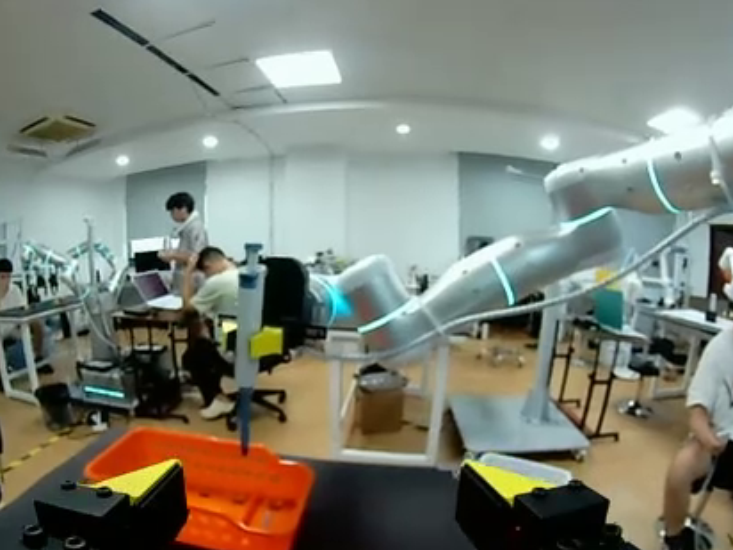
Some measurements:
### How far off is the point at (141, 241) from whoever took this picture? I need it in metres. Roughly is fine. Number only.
5.4

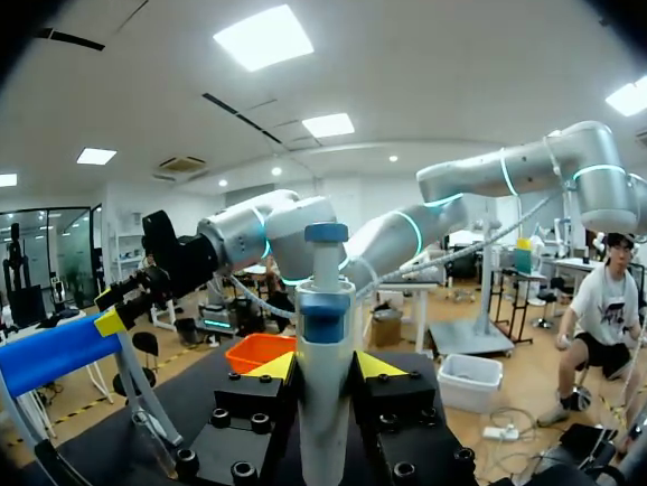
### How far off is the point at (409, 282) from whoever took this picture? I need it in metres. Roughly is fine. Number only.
1.7

